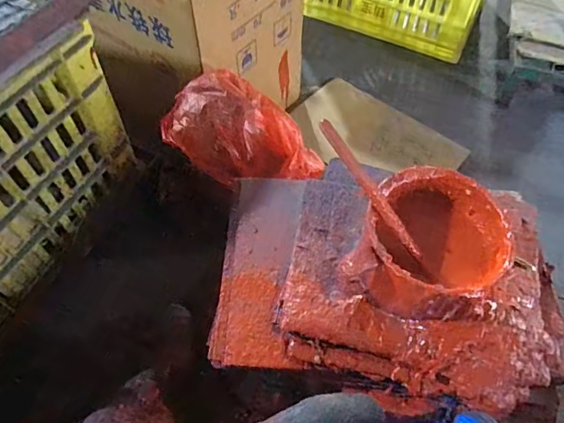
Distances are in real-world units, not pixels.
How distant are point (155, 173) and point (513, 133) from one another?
82.4 cm

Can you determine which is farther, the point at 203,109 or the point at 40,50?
the point at 203,109

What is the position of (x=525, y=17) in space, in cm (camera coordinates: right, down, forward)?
(58.2, -46.3, 105.0)

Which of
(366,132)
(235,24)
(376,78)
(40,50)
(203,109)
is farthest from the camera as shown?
(376,78)

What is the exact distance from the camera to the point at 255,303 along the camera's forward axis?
20.15 inches

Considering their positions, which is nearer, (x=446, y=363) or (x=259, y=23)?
(x=446, y=363)

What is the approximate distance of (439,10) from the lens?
3.671 ft

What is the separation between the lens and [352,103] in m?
1.11

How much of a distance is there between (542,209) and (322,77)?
2.051 ft

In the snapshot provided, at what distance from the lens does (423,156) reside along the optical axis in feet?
3.32

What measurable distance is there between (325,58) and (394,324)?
898 millimetres

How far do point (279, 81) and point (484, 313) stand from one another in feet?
2.34

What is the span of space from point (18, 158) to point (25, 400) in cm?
44.0

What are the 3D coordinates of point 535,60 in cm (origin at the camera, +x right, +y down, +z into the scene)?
(58.5, -34.8, 101.4)

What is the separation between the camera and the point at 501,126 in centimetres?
105.9

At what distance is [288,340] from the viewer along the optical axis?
474mm

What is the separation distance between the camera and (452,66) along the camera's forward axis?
119.4 cm

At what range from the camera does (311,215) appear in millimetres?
536

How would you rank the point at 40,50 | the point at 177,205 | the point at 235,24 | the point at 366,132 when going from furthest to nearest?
the point at 366,132 → the point at 177,205 → the point at 235,24 → the point at 40,50

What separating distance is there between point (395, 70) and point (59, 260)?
3.019 feet

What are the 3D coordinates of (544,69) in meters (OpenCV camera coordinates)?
(0.601, -0.325, 1.006)

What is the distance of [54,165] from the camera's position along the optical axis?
633 mm

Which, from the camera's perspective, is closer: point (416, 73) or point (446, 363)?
point (446, 363)
